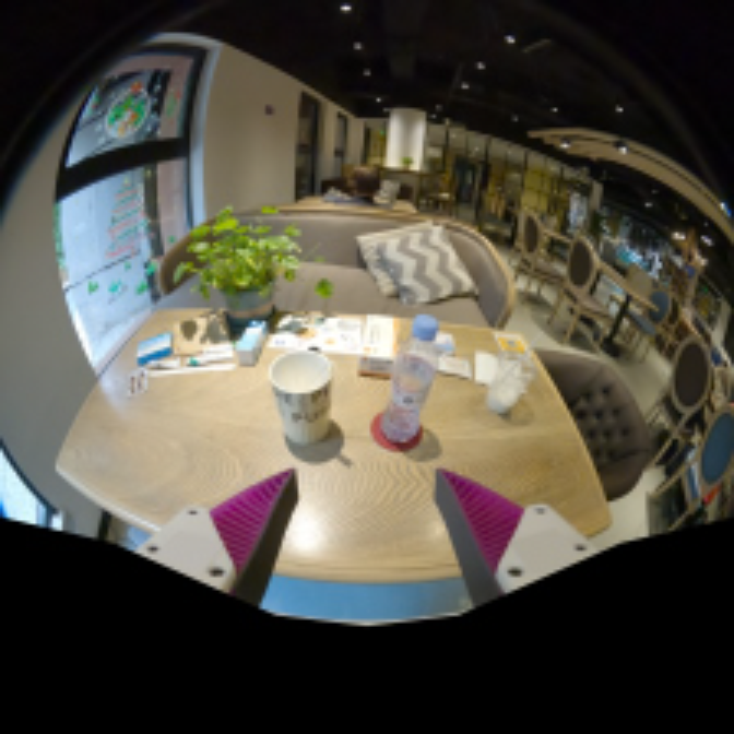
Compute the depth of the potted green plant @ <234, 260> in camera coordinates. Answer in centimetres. The potted green plant @ <234, 260> sits about 55.7 centimetres away.
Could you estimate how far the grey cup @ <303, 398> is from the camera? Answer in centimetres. Approximately 36.6 centimetres.
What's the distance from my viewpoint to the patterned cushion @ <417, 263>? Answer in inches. 51.2 inches, roughly.
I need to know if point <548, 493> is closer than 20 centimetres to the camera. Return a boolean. false
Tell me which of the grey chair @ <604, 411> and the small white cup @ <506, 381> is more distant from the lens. I'd go with the grey chair.
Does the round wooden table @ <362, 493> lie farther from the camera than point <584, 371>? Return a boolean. false
